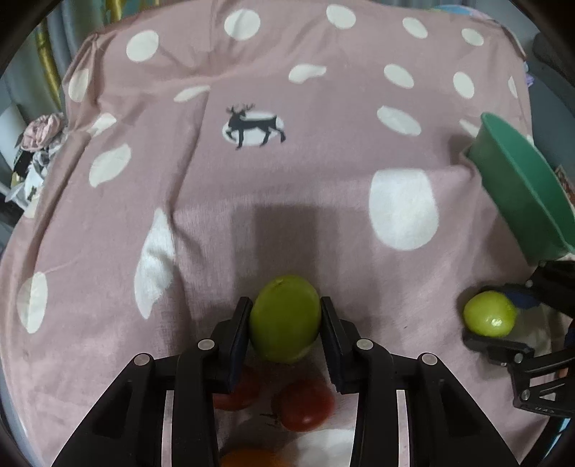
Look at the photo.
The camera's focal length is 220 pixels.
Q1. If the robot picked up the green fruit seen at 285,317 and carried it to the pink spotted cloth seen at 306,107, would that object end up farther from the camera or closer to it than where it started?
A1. farther

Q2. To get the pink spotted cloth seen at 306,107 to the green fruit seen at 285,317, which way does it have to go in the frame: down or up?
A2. down

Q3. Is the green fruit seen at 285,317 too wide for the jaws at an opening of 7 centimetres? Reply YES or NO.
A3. NO

